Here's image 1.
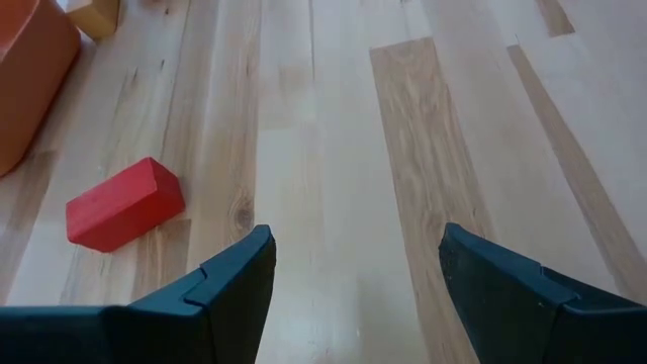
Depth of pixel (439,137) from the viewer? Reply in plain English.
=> Pixel (439,137) appears at a camera distance of 0.203 metres.
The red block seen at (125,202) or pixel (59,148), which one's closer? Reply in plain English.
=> In the comparison between pixel (59,148) and the red block seen at (125,202), the closer to the camera is the red block seen at (125,202).
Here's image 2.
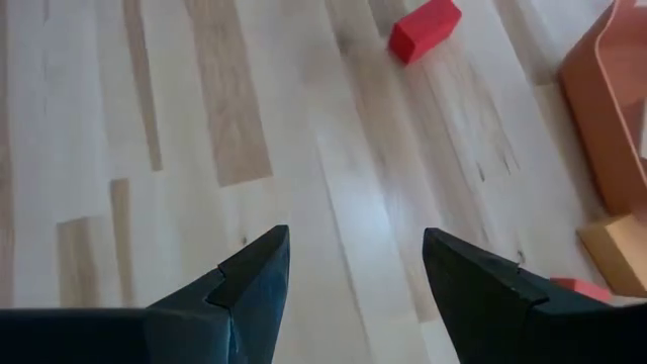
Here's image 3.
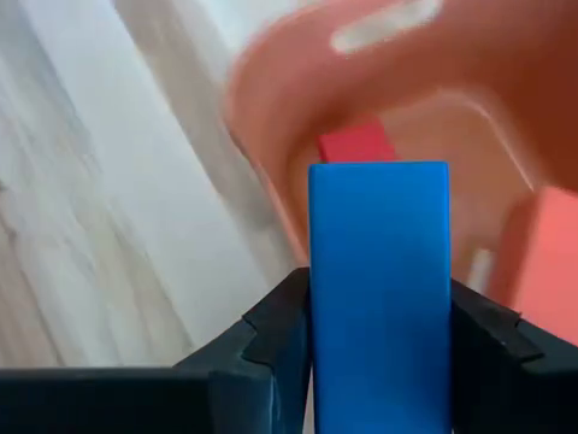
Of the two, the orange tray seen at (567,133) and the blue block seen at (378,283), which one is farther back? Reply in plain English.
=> Ranking the orange tray seen at (567,133) and the blue block seen at (378,283) by depth, the farther comes out as the orange tray.
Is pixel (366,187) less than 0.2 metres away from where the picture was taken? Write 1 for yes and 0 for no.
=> 1
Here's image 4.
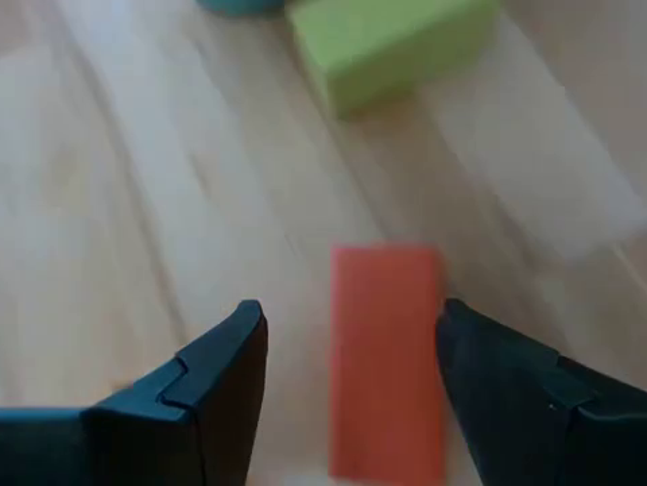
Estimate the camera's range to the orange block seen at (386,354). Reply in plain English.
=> The z-distance from the camera to the orange block seen at (386,354) is 0.116 metres.
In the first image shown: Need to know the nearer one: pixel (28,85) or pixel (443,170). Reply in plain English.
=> Of the two, pixel (28,85) and pixel (443,170), the one nearest the camera is pixel (443,170).
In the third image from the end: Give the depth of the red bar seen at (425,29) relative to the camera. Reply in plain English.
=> The distance between the lens and the red bar seen at (425,29) is 0.293 metres.
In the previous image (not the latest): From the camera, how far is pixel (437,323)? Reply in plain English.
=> The estimated depth of pixel (437,323) from the camera is 0.069 metres.
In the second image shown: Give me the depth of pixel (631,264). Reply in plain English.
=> Pixel (631,264) sits 0.252 metres from the camera.
